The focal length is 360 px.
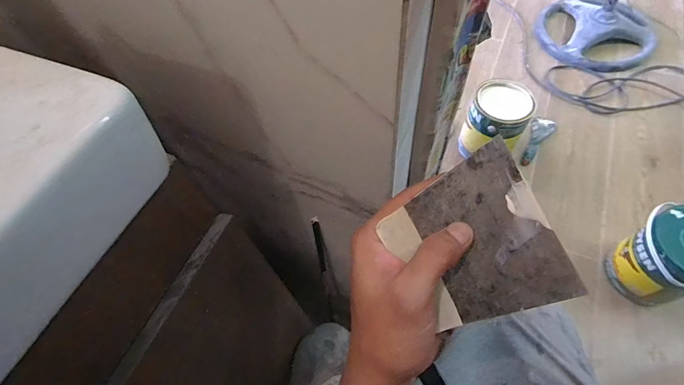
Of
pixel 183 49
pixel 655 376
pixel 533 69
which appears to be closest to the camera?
pixel 183 49

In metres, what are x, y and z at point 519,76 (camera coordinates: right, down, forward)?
(0.640, -0.418, 1.299)

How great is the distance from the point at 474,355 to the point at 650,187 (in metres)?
0.873

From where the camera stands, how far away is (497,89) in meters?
1.003

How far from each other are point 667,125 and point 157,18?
1.454 meters

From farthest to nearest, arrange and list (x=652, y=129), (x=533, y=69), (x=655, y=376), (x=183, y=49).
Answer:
1. (x=533, y=69)
2. (x=652, y=129)
3. (x=655, y=376)
4. (x=183, y=49)

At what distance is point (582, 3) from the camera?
1427mm

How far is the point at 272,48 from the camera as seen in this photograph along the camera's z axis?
0.822ft

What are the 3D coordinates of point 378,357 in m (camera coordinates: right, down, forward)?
(0.023, 0.101, 0.223)

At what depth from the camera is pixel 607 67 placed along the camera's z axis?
1.277 meters

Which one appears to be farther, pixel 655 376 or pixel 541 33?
pixel 541 33

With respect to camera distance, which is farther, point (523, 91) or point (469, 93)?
point (469, 93)

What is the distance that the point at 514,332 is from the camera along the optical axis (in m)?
0.570

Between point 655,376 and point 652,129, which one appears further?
point 652,129

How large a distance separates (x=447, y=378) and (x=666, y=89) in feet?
4.256

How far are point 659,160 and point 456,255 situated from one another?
1245 mm

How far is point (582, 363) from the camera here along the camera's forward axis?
0.549 m

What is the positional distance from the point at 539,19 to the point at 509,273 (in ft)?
5.050

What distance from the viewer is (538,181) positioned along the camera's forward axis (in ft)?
3.517

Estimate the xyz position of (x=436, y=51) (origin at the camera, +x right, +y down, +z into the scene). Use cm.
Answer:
(6.9, -10.3, 26.4)

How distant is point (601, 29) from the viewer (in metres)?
1.289

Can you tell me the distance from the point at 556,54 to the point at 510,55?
0.522 ft

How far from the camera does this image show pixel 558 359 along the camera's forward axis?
0.530 metres
